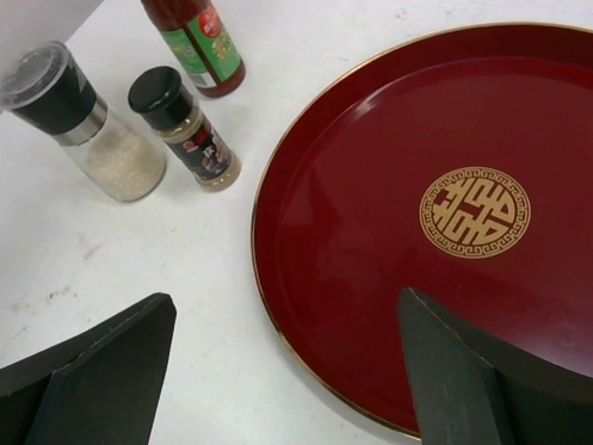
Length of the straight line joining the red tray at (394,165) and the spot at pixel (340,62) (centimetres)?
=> 13.2 cm
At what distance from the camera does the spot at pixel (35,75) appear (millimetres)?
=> 330 mm
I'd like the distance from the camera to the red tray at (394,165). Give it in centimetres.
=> 35.1 cm
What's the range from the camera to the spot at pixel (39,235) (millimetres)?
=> 449 mm
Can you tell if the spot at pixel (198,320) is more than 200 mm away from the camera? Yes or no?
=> yes
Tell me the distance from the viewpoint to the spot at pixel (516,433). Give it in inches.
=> 2.6 in
